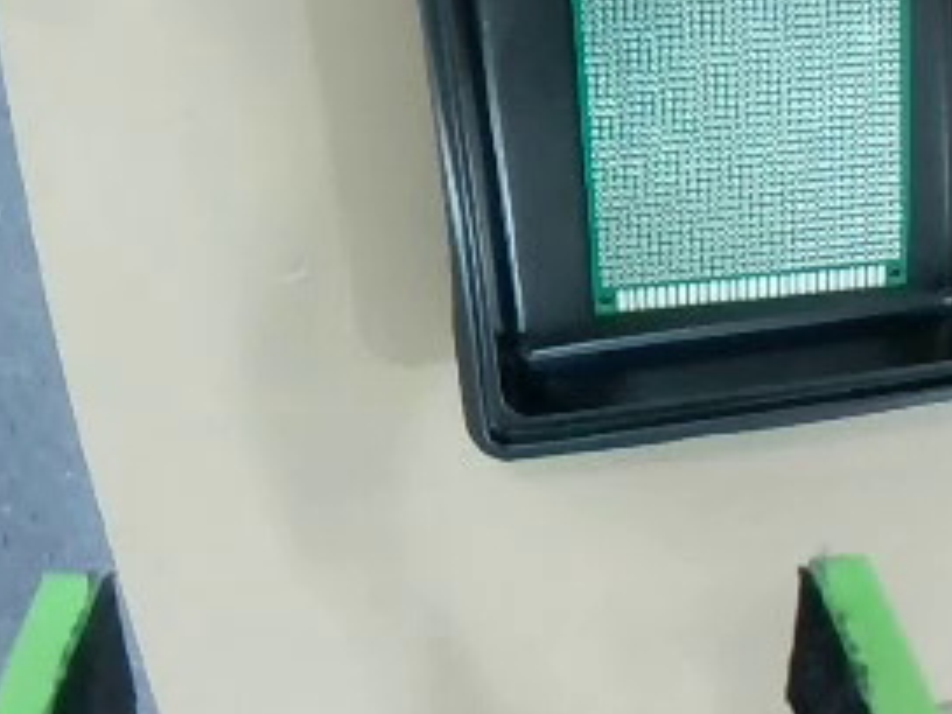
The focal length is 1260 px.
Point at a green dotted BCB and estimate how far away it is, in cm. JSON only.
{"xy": [740, 61], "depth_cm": 28.9}
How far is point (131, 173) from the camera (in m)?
0.302
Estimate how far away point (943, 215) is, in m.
0.299
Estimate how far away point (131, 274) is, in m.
0.311
